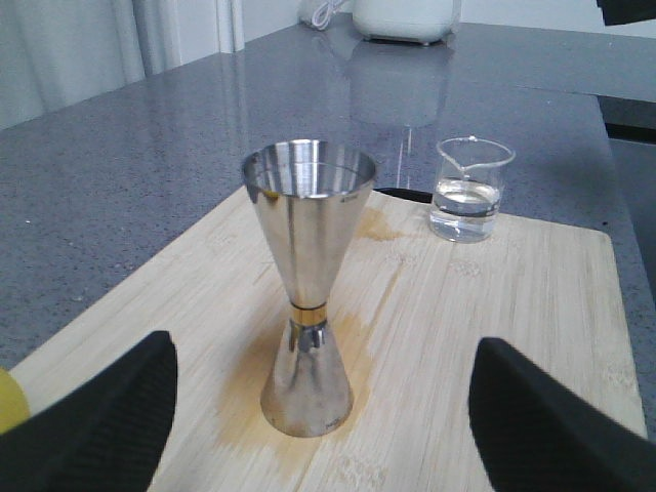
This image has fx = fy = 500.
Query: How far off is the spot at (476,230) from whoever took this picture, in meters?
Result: About 0.343 m from the camera.
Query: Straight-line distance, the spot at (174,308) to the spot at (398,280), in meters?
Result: It comes to 0.131 m.
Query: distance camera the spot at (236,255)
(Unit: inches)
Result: Around 12.8 in.
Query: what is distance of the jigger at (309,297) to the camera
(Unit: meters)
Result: Approximately 0.188 m.
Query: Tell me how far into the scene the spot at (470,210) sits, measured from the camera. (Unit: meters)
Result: It's about 0.336 m away.
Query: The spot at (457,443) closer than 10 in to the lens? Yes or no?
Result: Yes.
